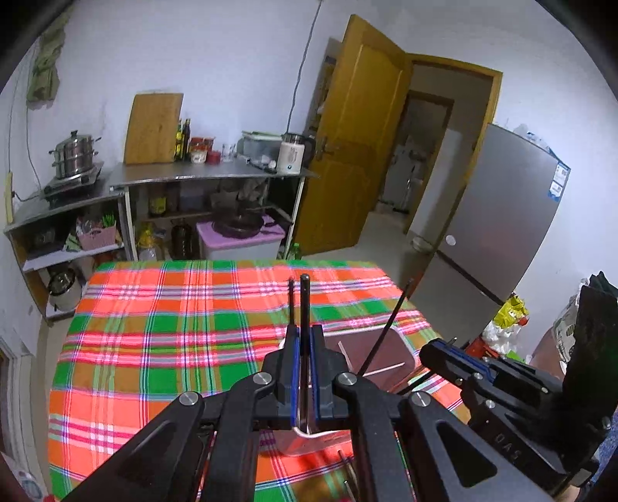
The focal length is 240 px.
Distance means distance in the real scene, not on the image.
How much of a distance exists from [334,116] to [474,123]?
195.1 centimetres

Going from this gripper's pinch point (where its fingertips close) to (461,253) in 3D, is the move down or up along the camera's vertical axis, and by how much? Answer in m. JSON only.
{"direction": "up", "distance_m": 0.117}

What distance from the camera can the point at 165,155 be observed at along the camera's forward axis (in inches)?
43.47

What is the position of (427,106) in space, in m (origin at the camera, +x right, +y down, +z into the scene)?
(1.710, -2.310, 2.434)

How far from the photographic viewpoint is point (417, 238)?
109.97 inches

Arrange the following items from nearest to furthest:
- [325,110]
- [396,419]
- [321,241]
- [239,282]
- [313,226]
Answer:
[396,419] → [239,282] → [325,110] → [313,226] → [321,241]

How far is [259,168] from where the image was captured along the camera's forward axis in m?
1.280

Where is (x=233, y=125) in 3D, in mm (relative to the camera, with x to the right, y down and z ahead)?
(-482, -952, 1305)

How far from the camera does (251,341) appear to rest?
0.356m

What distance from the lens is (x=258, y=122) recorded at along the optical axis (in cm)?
138.7

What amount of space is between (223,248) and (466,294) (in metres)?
1.350

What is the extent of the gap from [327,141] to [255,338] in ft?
4.722

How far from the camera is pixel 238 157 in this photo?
4.671 feet

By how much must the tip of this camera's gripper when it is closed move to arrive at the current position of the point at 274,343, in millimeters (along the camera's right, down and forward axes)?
(-51, 82, 232)

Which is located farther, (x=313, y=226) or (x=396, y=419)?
(x=313, y=226)

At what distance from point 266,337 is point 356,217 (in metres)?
1.911

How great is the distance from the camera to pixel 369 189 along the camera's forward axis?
6.465 feet

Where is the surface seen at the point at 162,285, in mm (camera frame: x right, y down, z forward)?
(-293, 33, 421)

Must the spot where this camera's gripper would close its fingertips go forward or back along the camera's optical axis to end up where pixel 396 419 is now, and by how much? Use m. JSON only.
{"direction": "back", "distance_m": 0.068}

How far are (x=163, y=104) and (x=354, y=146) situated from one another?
1.340 m

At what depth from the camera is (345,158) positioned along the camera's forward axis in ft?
5.213

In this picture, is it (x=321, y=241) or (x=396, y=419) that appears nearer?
(x=396, y=419)

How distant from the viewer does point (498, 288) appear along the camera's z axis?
88.6 centimetres

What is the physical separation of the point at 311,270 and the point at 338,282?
0.072m

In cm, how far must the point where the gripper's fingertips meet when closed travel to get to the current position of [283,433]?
16.8

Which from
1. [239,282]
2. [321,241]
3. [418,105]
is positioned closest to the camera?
[239,282]

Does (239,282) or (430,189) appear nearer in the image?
(239,282)
